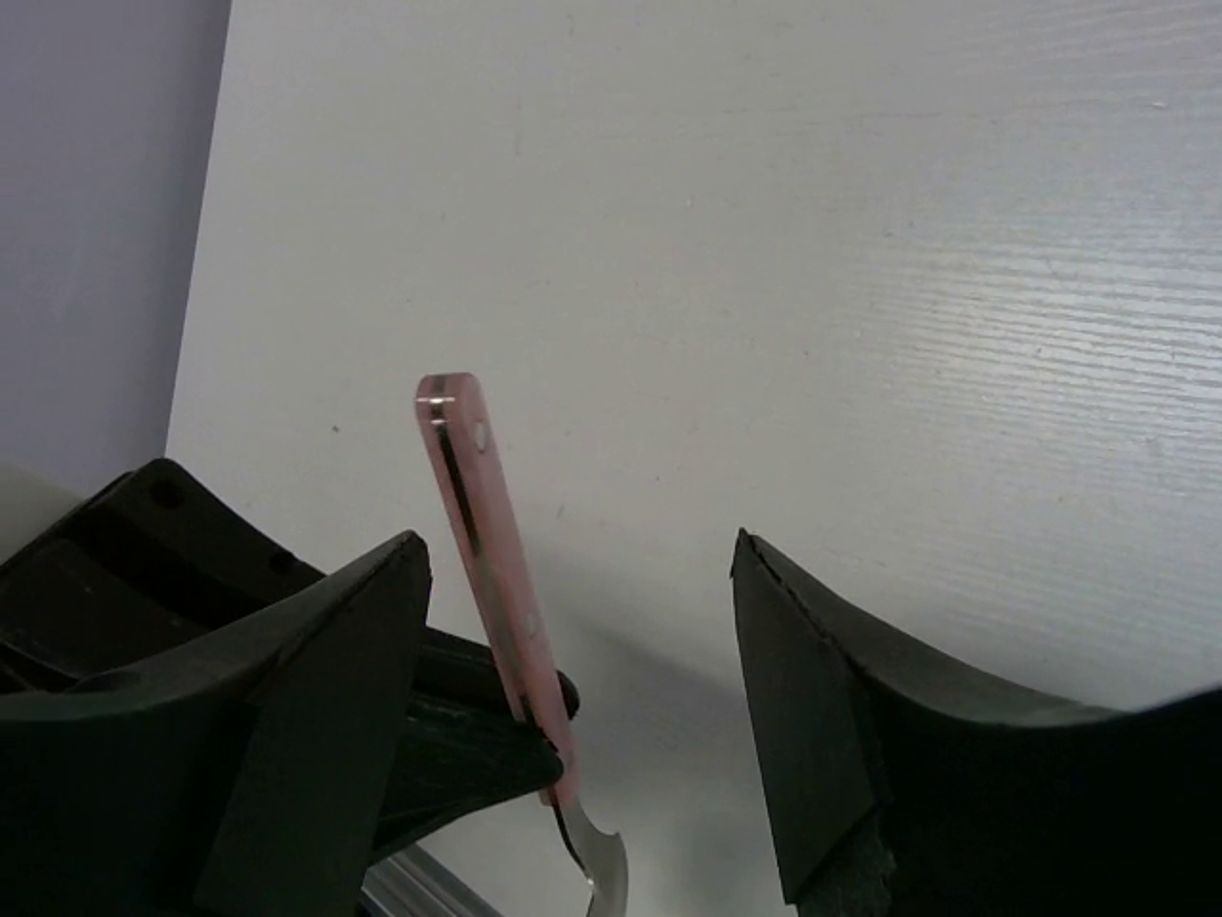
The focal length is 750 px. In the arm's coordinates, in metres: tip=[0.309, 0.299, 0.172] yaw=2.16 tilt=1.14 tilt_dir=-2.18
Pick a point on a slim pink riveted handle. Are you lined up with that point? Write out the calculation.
Slim pink riveted handle: at (451, 411)
Spot straight below the gripper: (862, 557)
Offset right in the picture ≈ -0.002 m
Offset up in the picture ≈ 0.023 m
Picture right, in the arm's axes = (cos(yaw), sin(yaw)) = (cos(2.16), sin(2.16)) = (-0.556, 0.831)
Picture up, in the arm's axes = (-sin(yaw), cos(yaw)) = (-0.831, -0.556)
Move = offset right × picture right + offset up × picture up = -0.002 × (-0.556, 0.831) + 0.023 × (-0.831, -0.556) = (-0.018, -0.014) m
Goal = tip + move = (0.309, 0.299) + (-0.018, -0.014) = (0.291, 0.285) m
Distance to move = √((-0.018)² + (-0.014)²) = 0.023 m
Lined up (within 0.02 m)? 0.023 ≥ 0.02, so no
